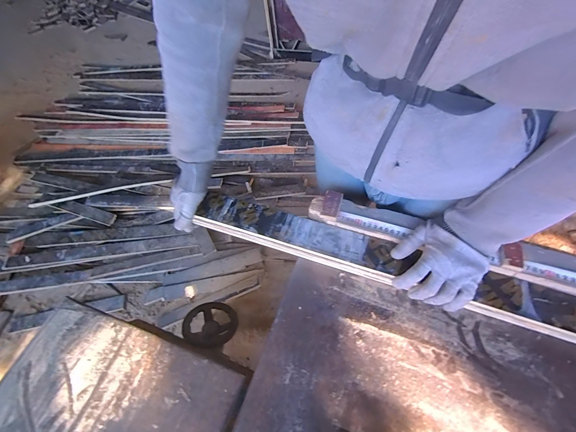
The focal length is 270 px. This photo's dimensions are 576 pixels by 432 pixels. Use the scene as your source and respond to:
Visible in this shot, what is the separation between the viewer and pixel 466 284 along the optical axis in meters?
0.41

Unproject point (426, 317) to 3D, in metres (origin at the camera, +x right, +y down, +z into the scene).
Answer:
(0.231, 0.171, 0.451)

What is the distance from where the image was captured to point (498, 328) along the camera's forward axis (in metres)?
0.43

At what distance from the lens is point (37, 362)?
45.3 cm

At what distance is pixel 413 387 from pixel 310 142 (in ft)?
4.72

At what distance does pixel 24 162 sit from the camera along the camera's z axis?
1.83 metres

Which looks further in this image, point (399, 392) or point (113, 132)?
point (113, 132)

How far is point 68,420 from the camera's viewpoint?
404 millimetres

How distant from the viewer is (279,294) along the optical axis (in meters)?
1.16

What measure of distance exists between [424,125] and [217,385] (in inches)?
18.68

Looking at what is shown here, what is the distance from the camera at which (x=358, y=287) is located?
48.7cm

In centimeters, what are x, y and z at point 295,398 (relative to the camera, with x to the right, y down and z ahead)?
(1.1, 27.2, 40.1)

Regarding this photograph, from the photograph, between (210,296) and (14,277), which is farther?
(14,277)

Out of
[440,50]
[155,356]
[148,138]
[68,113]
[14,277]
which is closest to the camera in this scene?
[440,50]

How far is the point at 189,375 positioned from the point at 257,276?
75.1cm

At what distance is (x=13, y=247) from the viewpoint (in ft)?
4.57

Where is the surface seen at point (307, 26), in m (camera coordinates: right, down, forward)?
(0.016, -0.152, 0.215)

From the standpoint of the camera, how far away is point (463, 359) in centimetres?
41.5

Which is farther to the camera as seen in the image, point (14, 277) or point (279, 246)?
point (14, 277)

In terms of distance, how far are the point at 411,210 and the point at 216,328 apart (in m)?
0.49

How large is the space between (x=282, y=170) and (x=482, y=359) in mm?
1329

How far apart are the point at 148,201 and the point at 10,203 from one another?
0.96m

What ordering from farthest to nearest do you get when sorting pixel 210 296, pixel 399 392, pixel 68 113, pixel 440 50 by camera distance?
pixel 68 113, pixel 210 296, pixel 399 392, pixel 440 50
